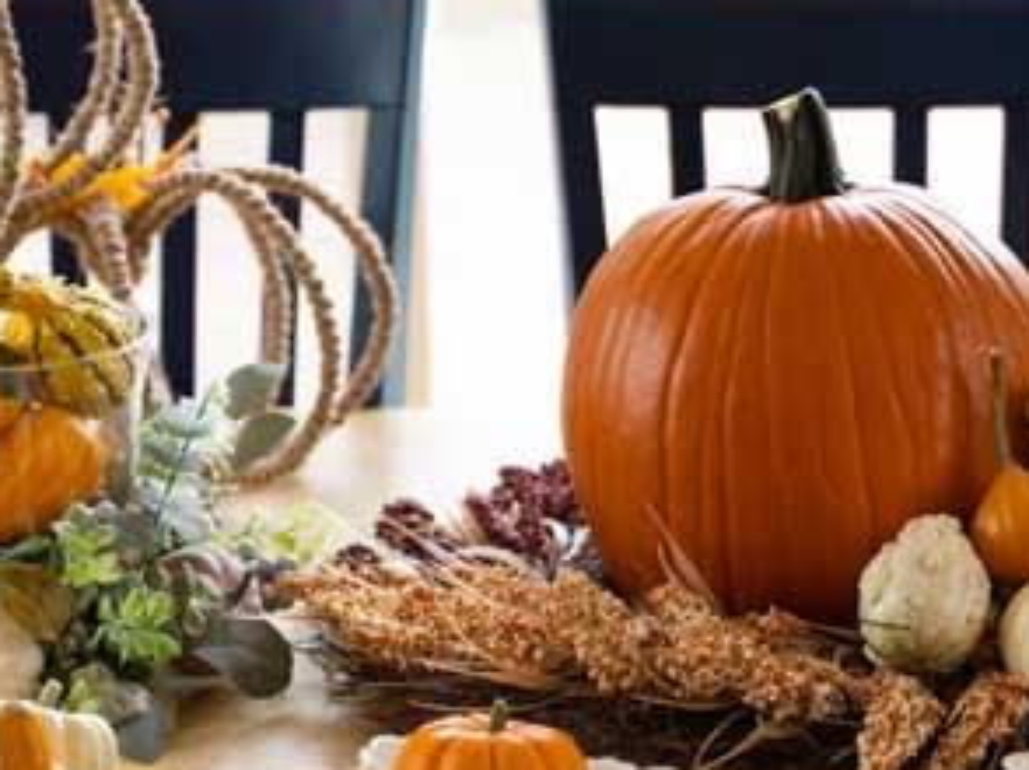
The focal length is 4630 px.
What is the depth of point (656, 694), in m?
2.307
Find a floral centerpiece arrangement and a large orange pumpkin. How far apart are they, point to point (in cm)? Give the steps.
Floral centerpiece arrangement: pixel (813, 512), depth ≈ 240.6 cm
Large orange pumpkin: pixel (789, 379), depth ≈ 240.3 cm
Gap in the image plane ≈ 7.0 cm
Depth gap = 240.6 - 240.3 = 0.3 cm
Distance = √(gap in the image plane² + depth gap²) = √(7.0² + 0.3²) = 7.0 cm
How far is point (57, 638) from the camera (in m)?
2.345
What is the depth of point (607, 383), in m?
2.471
